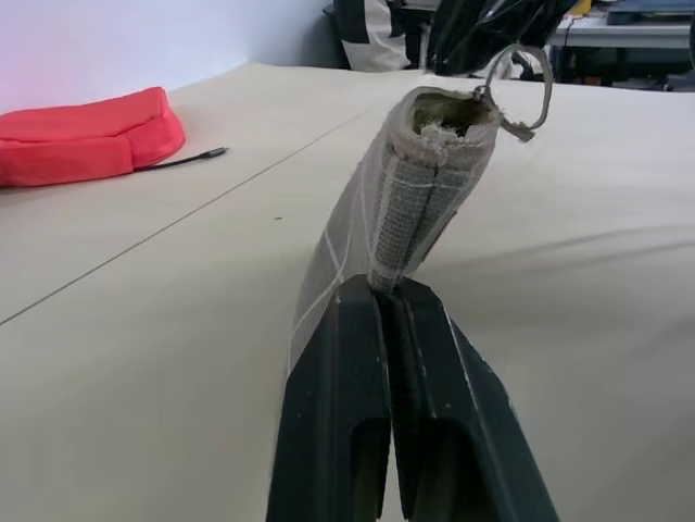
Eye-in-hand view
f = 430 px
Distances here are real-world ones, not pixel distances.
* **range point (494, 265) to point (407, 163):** 21 centimetres
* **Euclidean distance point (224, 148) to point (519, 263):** 33 centimetres
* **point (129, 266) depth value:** 29 centimetres
